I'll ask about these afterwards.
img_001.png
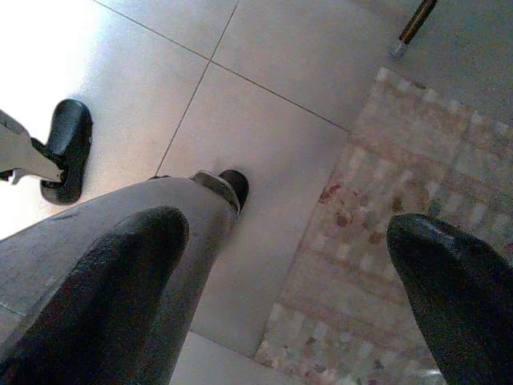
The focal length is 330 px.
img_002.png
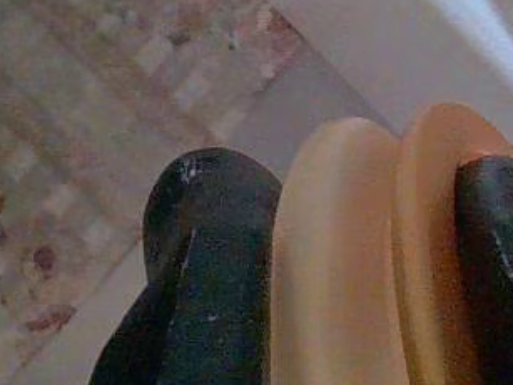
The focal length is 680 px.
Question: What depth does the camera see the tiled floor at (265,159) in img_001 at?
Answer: The depth is 60.3 centimeters.

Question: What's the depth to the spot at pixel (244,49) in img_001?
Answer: That's 58.0 centimeters.

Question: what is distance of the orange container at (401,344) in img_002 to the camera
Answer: Maybe 6.8 centimeters.

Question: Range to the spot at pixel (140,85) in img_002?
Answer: 66.8 centimeters or so.

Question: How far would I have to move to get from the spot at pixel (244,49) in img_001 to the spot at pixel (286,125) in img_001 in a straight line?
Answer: Roughly 15.5 centimeters in a straight line.

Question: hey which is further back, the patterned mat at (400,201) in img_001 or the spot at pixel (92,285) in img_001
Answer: The farther one is the patterned mat at (400,201) in img_001.

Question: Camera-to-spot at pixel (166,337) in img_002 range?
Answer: 6.2 centimeters, roughly.

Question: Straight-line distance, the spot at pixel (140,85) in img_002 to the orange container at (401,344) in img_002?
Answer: The distance is about 62.4 centimeters.

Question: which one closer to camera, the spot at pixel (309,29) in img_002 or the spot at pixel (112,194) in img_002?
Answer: The spot at pixel (309,29) in img_002.

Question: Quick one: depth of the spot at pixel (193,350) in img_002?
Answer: It's roughly 6.1 centimeters from the lens.

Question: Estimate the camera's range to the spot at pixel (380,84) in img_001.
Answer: It's roughly 58.7 centimeters from the lens.

